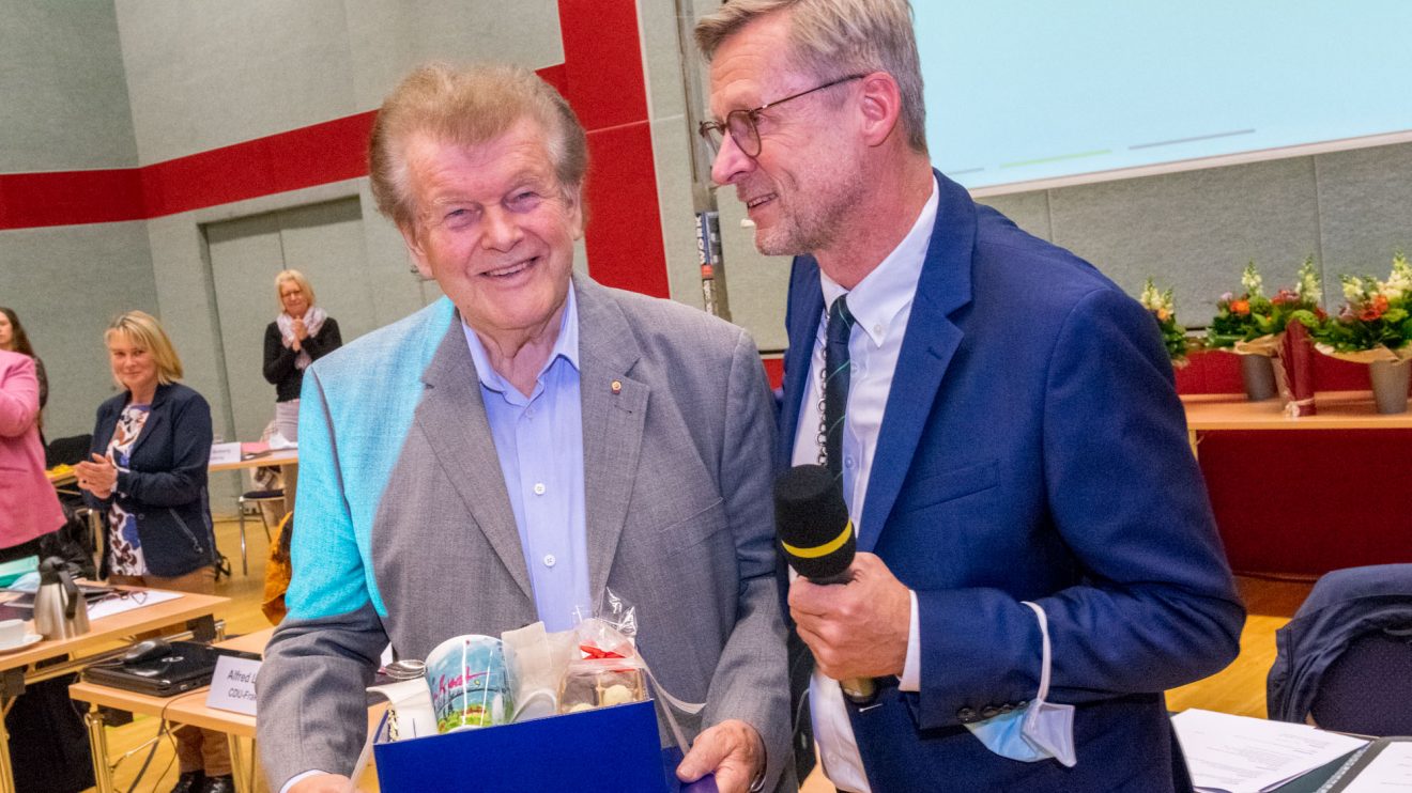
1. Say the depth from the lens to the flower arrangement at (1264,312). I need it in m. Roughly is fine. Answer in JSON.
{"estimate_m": 4.8}
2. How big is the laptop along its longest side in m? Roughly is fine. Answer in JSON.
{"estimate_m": 0.3}
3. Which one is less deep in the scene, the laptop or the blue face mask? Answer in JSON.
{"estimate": "blue face mask"}
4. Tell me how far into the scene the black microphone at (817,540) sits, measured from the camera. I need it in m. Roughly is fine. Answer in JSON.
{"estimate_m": 1.6}
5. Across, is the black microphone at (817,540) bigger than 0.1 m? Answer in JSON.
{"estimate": false}
